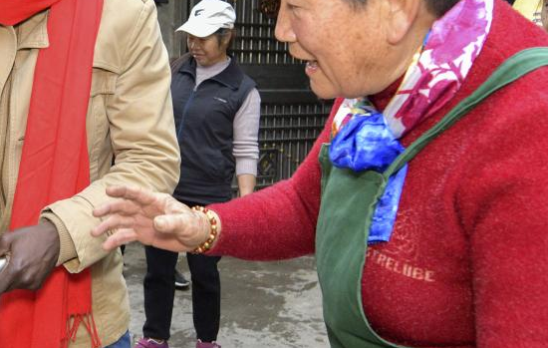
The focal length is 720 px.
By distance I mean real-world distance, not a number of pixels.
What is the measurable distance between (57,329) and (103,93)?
0.74 metres

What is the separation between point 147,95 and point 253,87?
291 cm

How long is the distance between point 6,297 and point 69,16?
892mm

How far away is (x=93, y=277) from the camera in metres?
2.26

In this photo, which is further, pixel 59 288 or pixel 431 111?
pixel 59 288

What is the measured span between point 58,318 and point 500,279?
146 centimetres

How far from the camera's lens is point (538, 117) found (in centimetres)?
112

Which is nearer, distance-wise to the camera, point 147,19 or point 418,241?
point 418,241

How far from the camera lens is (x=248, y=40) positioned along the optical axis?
330 inches

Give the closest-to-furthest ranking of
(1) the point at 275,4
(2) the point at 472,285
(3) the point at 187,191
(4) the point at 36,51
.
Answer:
(2) the point at 472,285, (4) the point at 36,51, (3) the point at 187,191, (1) the point at 275,4

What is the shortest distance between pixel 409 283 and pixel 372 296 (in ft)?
0.24

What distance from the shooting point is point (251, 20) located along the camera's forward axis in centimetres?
839

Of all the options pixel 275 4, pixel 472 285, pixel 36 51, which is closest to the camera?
pixel 472 285

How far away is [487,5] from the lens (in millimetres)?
1298

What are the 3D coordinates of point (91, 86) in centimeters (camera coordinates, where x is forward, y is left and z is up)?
(216, 56, 27)

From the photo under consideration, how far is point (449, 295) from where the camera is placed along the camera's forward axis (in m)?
1.24

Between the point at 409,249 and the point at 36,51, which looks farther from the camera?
the point at 36,51

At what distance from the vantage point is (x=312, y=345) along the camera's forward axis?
5.42 metres

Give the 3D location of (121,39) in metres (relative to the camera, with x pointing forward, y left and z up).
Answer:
(2.20, 0.48, 0.42)

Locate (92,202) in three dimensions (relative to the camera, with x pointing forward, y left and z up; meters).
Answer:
(2.05, 0.53, -0.08)

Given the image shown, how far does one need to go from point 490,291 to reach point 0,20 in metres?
1.60

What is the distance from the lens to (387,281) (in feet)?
4.22

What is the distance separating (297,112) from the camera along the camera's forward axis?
8873 mm
